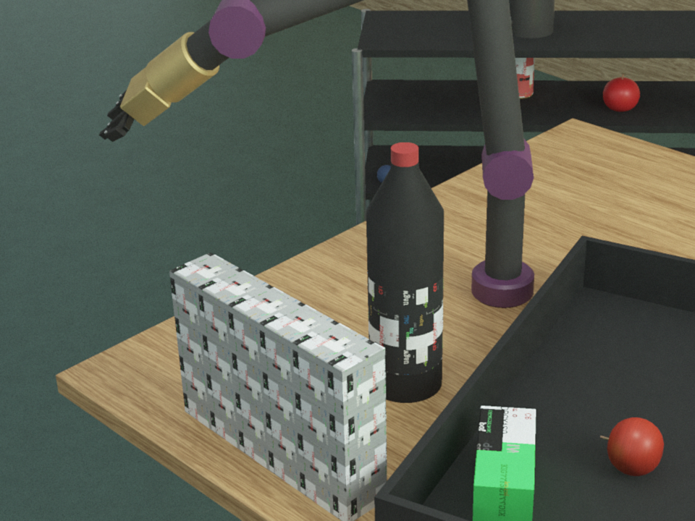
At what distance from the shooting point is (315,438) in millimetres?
1277

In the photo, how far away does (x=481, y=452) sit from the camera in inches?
50.24

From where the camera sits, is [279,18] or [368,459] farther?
[279,18]

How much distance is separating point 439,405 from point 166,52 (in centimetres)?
53.7

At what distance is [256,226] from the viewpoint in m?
3.460

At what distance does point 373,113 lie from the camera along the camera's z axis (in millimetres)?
2520

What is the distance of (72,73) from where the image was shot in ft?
14.936

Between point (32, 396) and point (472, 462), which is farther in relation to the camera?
point (32, 396)

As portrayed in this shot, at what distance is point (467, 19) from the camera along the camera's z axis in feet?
8.340

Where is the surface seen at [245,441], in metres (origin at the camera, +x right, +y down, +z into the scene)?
(-0.113, 0.201, 1.388)

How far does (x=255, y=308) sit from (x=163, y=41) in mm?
3695

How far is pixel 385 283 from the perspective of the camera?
1403mm

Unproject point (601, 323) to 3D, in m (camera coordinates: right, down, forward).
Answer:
(0.328, 0.082, 1.611)

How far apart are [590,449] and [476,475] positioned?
0.655 ft

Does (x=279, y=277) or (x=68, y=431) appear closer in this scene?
(x=279, y=277)

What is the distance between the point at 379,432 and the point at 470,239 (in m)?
0.606

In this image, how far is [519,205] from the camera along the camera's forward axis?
1.602m

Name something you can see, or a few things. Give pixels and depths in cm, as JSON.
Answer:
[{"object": "box", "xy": [504, 464], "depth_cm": 125.8}]
